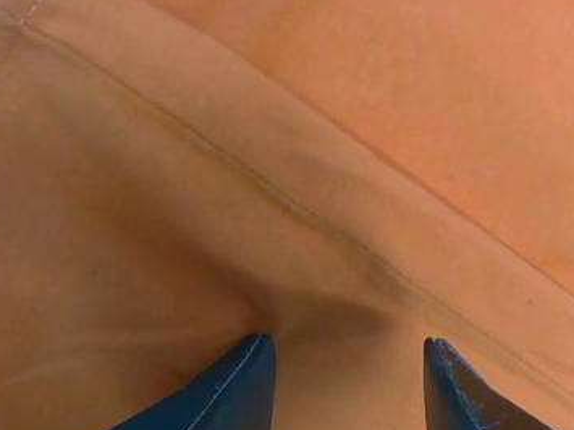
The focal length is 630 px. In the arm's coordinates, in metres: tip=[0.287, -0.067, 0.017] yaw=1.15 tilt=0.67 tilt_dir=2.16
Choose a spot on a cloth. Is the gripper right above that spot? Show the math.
Cloth: at (537, 112)
Where the gripper would land: (328, 331)
Error right in the image: about 0.058 m
Error up in the image: about 0.053 m
Image right, in the arm's axes = (cos(yaw), sin(yaw)) = (cos(1.15), sin(1.15)) = (0.408, 0.913)
Image up, in the arm's axes = (-sin(yaw), cos(yaw)) = (-0.913, 0.408)
Move = error right * image right + error up * image up = 0.058 * (0.408, 0.913) + 0.053 * (-0.913, 0.408) = (-0.025, 0.075) m
Target = tip + move = (0.287, -0.067) + (-0.025, 0.075) = (0.262, 0.008) m
Length of the move = sqrt((-0.025)^2 + 0.075^2) = 0.079 m
Lined up (within 0.02 m)? 0.079 >= 0.02, so no
